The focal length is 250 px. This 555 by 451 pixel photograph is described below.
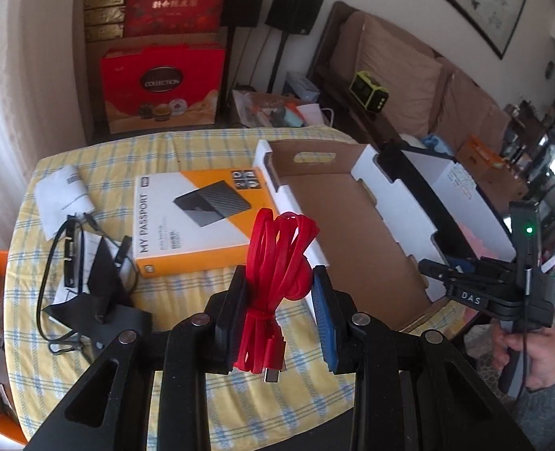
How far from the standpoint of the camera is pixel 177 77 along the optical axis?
0.517m

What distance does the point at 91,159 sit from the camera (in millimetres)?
274

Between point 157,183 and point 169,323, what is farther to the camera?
point 157,183

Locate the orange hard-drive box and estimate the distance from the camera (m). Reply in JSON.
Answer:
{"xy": [194, 217], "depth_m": 0.218}

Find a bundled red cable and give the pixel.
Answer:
[278, 241]

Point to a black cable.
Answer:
[44,281]

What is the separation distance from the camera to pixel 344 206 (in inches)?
13.30

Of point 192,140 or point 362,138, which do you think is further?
point 362,138

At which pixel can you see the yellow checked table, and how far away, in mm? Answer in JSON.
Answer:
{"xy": [218, 400], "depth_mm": 162}

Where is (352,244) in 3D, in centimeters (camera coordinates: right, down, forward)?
(9.4, 2.4, 30.0)

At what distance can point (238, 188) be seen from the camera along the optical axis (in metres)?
0.255

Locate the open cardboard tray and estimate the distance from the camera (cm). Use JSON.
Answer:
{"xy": [361, 241], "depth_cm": 30.8}

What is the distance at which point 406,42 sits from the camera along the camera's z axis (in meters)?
0.821

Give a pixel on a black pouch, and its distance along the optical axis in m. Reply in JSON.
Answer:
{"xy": [99, 293], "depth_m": 0.181}

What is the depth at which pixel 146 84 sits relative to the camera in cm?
49.2

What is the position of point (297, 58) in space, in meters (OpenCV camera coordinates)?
(0.094, -0.794, 0.982)

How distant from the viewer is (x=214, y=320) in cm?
8.0

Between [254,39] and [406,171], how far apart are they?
0.862 metres

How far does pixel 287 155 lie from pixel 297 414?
11.65 inches

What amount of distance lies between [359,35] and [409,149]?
69.5 centimetres

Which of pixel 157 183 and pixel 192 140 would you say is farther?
pixel 192 140

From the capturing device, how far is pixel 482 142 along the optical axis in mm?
1233

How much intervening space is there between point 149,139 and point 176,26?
0.433 m
